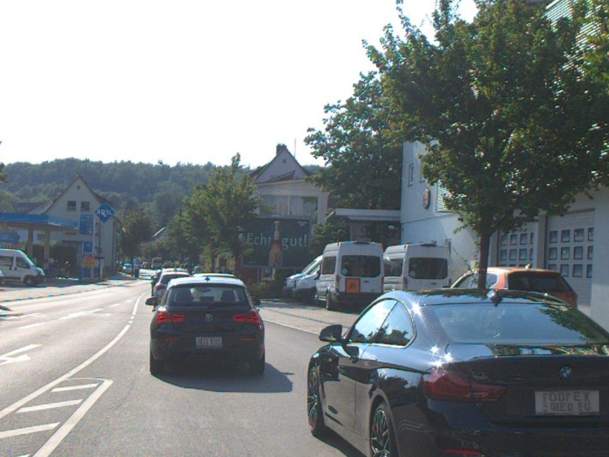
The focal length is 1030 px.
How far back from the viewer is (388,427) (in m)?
7.08

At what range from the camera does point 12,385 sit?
43.9 feet

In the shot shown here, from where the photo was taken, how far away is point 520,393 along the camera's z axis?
6037 mm

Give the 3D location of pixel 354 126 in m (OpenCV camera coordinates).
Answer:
(2.74, -5.32, 57.21)

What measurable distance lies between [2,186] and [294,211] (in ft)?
78.8

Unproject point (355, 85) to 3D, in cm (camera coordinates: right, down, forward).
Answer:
(286, -773, 5960)

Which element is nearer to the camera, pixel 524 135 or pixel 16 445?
pixel 16 445

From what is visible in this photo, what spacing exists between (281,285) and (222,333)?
42.3m

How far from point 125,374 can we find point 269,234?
4165 centimetres

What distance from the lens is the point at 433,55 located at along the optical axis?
18.6 meters

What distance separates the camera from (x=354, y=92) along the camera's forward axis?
196ft

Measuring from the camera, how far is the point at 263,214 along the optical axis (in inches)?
2245

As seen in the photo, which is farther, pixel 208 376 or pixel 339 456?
pixel 208 376

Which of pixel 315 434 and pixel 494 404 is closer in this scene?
pixel 494 404

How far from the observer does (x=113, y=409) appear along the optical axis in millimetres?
11338

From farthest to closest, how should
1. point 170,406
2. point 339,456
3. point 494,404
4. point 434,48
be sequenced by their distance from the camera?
1. point 434,48
2. point 170,406
3. point 339,456
4. point 494,404

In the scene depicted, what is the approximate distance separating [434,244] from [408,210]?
10504 millimetres

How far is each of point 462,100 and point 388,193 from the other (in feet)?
122

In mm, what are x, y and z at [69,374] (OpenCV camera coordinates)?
(-3524, 2086, 15207)

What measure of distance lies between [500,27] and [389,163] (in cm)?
3649

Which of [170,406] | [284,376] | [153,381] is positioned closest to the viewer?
[170,406]

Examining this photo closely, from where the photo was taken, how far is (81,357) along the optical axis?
18.2m

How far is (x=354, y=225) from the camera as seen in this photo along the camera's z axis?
5747 centimetres
